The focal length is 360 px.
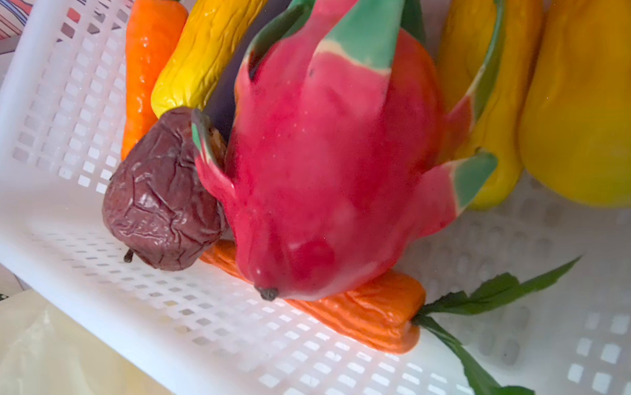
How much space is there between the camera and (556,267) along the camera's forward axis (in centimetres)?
19.1

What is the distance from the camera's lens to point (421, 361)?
0.192 m

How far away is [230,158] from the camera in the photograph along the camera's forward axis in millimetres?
150

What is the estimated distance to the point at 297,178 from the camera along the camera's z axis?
5.07 inches

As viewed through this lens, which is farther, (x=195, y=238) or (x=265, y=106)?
(x=195, y=238)

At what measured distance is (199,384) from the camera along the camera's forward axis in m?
0.118

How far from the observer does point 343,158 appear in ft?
0.416

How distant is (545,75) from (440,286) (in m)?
0.098

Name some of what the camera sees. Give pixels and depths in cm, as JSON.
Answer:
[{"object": "toy dragon fruit", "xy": [322, 156], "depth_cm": 12.7}, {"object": "white lattice basket", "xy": [256, 359], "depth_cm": 13.5}]

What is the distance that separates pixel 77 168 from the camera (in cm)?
22.1

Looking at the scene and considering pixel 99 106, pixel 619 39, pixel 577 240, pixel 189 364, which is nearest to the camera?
pixel 189 364

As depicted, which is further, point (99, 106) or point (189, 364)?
point (99, 106)

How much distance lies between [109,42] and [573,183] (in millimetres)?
276

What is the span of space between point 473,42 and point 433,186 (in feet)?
0.269

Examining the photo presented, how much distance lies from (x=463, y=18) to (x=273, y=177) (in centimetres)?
11.9

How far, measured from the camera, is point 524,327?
0.613 ft

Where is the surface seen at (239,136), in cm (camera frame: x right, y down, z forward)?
(-3.2, -2.3, 14.5)

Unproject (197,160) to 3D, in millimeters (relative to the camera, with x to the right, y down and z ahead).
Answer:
(-54, -15, 153)
